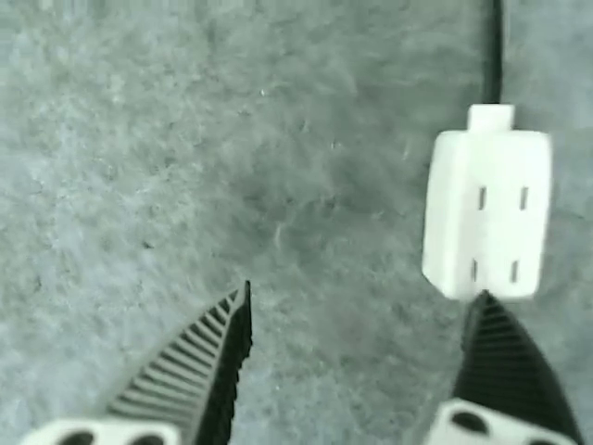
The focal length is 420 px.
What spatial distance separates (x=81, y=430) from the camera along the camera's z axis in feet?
0.23

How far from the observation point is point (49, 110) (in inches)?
5.28

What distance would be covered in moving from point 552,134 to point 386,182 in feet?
0.19

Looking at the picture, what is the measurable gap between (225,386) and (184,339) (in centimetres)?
1.4

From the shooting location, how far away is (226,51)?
0.437 ft

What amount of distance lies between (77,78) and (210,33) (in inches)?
1.75

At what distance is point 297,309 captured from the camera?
0.476 ft

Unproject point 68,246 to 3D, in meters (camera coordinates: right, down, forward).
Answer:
(-0.076, 0.008, 0.140)

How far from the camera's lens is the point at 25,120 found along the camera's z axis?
0.13 meters

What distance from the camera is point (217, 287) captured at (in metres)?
0.14

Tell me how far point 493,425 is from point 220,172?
0.10m

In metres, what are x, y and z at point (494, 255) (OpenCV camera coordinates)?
(0.058, 0.010, 0.123)

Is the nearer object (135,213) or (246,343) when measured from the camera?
(246,343)

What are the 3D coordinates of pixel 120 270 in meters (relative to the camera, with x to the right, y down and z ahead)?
(-0.059, 0.016, 0.142)

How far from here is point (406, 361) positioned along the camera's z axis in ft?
0.49

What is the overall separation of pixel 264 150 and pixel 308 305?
55 mm

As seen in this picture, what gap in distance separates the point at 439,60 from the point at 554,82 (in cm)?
3.9

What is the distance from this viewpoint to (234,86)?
0.441 ft

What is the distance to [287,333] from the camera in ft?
0.48
